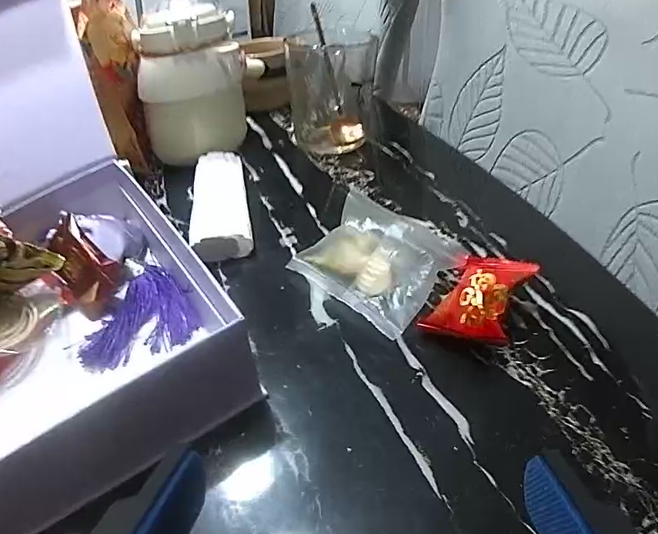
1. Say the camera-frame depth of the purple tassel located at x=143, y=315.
Around 11.0 inches
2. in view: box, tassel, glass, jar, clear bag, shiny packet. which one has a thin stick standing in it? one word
Glass
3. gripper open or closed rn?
The gripper is open.
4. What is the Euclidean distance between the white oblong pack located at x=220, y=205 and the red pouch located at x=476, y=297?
Around 7.8 inches
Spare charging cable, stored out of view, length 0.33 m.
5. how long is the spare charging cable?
The spare charging cable is 0.33 m long.
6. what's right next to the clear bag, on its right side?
A shiny red packet with gold markings is next to it.
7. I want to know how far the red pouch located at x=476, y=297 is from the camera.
Around 9.9 inches
